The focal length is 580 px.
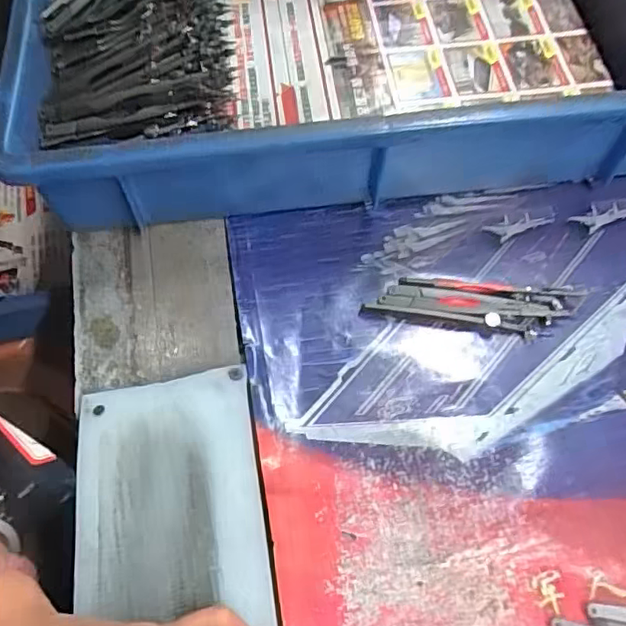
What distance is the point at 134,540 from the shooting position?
28.0cm

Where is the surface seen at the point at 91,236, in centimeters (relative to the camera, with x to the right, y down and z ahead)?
(-14.7, -5.0, 38.0)

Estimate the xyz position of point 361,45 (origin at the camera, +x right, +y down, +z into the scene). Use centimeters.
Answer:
(3.6, -20.7, 46.6)

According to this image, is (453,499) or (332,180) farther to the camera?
(332,180)

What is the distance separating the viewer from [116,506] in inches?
11.34

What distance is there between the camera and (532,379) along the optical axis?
0.33 metres

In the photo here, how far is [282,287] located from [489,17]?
29.2 centimetres

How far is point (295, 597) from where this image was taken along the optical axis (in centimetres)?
27.1

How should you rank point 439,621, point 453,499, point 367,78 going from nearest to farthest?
point 439,621 < point 453,499 < point 367,78

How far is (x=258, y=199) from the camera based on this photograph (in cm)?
36.9

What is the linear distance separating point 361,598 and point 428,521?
0.05 metres

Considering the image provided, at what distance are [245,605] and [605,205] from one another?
32.3cm

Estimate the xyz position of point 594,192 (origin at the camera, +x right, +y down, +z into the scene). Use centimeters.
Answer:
(18.1, -7.7, 39.4)

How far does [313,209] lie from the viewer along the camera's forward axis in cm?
38.8

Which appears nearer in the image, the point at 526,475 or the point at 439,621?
the point at 439,621

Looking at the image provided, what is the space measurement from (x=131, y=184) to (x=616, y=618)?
328mm

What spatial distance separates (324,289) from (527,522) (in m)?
0.17

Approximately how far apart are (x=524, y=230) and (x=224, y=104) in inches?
8.05

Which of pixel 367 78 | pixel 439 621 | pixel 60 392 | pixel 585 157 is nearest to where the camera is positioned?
pixel 439 621

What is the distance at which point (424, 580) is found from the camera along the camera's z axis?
0.28 m

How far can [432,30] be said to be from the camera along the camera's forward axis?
0.47m

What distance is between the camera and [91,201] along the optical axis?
1.131 ft
